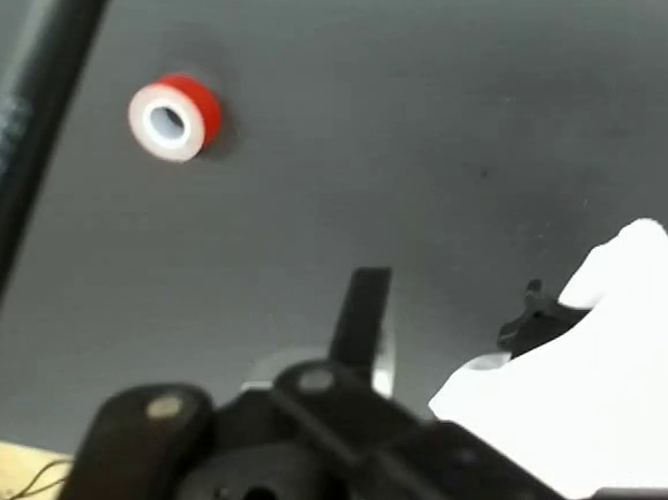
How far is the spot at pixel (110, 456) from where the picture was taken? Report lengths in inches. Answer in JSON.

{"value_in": 4.1}

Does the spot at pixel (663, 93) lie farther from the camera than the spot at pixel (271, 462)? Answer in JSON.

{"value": true}

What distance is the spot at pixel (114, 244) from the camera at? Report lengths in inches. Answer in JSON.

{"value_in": 26.3}

